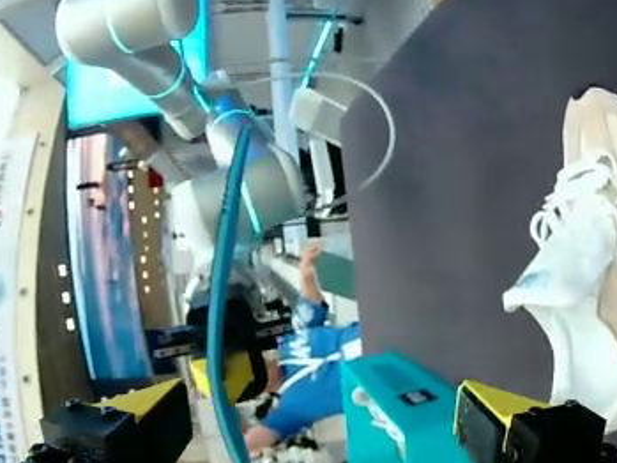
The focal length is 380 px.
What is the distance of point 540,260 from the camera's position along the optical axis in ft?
0.704

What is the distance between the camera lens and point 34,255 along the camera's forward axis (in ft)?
15.887

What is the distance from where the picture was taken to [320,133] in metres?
2.165

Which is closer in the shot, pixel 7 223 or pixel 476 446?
pixel 476 446

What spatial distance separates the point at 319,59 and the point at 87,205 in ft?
15.059

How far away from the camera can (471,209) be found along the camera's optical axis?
0.506 m

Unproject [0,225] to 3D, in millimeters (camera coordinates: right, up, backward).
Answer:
(-5090, 162, -4638)

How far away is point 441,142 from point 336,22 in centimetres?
303.6

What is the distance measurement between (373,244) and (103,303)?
6271 millimetres

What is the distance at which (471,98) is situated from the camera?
0.468 meters

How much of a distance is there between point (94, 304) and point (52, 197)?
6.608ft

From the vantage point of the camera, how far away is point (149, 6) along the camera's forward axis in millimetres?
351

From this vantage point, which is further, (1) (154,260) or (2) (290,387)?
(1) (154,260)

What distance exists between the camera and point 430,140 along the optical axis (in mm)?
600

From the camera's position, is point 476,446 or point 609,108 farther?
point 609,108

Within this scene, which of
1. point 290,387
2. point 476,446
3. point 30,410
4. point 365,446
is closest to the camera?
point 476,446

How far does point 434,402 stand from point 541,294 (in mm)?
435

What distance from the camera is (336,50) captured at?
353.7cm

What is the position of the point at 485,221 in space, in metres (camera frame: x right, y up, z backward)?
(0.243, 0.015, -0.476)

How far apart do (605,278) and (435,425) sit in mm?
383

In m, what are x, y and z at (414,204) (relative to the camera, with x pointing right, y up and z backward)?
(0.201, 0.053, -0.690)

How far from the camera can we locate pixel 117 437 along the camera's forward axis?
63 millimetres

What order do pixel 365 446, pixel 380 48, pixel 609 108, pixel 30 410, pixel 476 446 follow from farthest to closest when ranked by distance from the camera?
pixel 30 410 → pixel 380 48 → pixel 365 446 → pixel 609 108 → pixel 476 446
